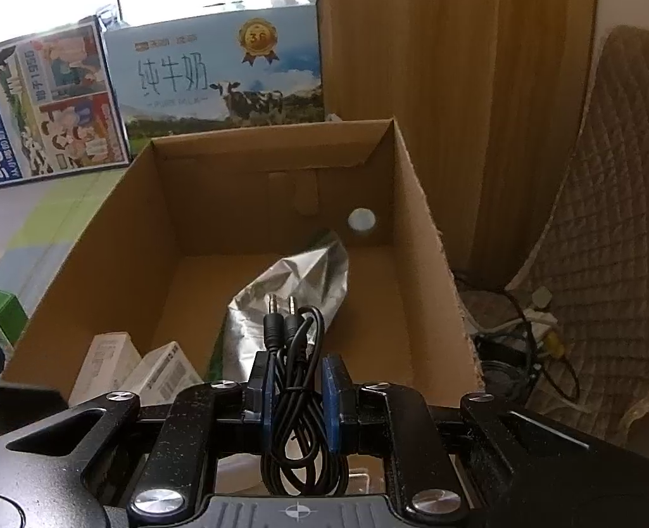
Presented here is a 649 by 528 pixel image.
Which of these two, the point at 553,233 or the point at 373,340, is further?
the point at 553,233

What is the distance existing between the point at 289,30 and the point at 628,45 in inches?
18.99

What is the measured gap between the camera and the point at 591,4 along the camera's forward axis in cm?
62.2

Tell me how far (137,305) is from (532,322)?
0.624 meters

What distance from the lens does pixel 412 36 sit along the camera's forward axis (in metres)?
0.646

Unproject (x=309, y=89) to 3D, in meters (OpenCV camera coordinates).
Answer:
(-0.017, -0.208, 0.539)

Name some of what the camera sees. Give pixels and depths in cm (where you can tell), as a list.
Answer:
- silver foil pouch [291,287]: 34.2 cm
- coiled black audio cable [294,384]
- ointment carton [164,371]
- open cardboard box [418,217]

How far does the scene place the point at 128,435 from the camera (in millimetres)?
78

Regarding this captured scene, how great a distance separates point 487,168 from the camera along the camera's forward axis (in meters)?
0.807

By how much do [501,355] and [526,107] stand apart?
0.424 meters

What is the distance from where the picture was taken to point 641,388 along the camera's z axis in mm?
526

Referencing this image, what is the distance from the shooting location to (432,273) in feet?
0.827

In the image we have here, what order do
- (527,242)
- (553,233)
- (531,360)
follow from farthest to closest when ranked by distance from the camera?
(527,242), (553,233), (531,360)

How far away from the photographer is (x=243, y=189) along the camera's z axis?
0.401 metres

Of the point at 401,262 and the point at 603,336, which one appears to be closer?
the point at 401,262

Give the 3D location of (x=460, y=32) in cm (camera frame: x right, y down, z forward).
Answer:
(21.4, -35.2, 64.6)

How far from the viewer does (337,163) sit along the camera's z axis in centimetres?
38.4

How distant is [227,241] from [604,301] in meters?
0.557
